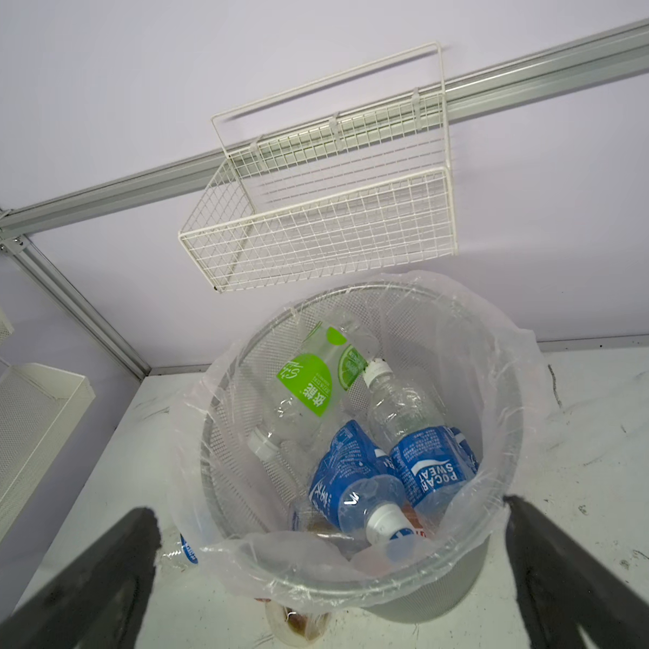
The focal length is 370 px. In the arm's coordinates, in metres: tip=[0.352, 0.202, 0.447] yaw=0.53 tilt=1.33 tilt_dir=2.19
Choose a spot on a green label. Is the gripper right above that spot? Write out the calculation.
Green label: at (306, 382)
Spot straight below the gripper: below the image
Error right in the image ≈ -0.072 m
Error up in the image ≈ 0.187 m
Image right, in the arm's axes = (cos(yaw), sin(yaw)) = (cos(0.53), sin(0.53)) = (0.863, 0.506)
Image up, in the arm's axes = (-sin(yaw), cos(yaw)) = (-0.506, 0.863)
Move = error right · image right + error up · image up = -0.072 · (0.863, 0.506) + 0.187 · (-0.506, 0.863) = (-0.157, 0.125) m
Target = tip + move = (0.352, 0.202) + (-0.157, 0.125) = (0.195, 0.327) m
Length of the move = √((-0.157)² + 0.125²) = 0.201 m
Lined up (within 0.02 m)? 0.201 ≥ 0.02, so no
